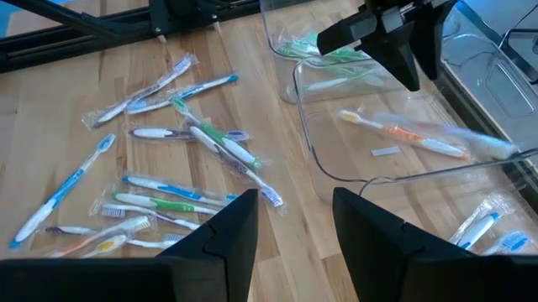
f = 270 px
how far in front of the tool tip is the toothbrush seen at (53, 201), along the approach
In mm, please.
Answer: 218 mm forward.
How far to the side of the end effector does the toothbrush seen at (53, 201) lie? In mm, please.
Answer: Should be 309 mm to the left.
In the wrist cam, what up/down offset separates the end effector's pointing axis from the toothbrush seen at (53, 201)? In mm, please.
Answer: About 136 mm down.
